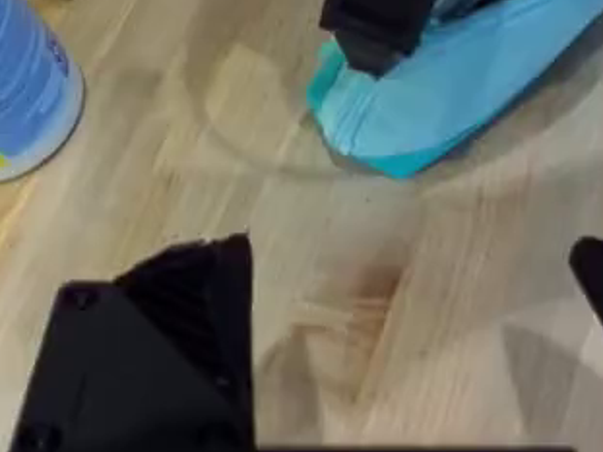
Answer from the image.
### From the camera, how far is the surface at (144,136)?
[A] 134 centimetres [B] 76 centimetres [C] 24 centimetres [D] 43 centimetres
D

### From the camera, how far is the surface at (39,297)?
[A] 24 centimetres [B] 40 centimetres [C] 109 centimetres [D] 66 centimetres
B

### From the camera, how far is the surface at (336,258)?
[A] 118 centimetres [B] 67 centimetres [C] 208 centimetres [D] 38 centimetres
D

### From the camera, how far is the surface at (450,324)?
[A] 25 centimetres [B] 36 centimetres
B

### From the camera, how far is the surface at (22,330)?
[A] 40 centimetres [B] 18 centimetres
A

